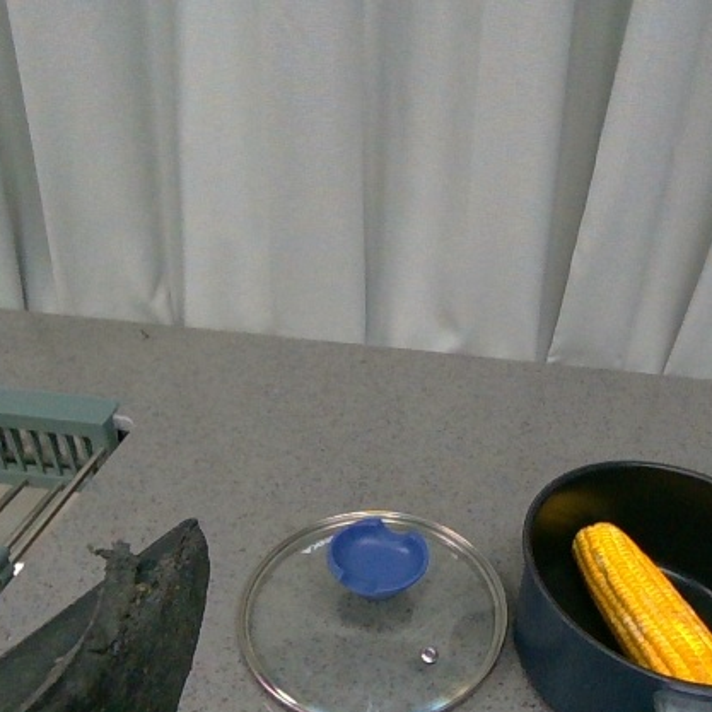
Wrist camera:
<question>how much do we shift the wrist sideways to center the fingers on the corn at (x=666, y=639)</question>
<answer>The TCP must translate sideways to align with the corn at (x=666, y=639), by 5 inches right.</answer>
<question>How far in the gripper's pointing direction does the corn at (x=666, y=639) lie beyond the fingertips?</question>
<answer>The corn at (x=666, y=639) lies ahead of the gripper tips, along the gripper axis, by 7 inches.</answer>
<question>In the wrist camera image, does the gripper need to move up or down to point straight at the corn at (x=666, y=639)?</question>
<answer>Aiming the end effector at the corn at (x=666, y=639) requires, in the camera image, a move down.</answer>
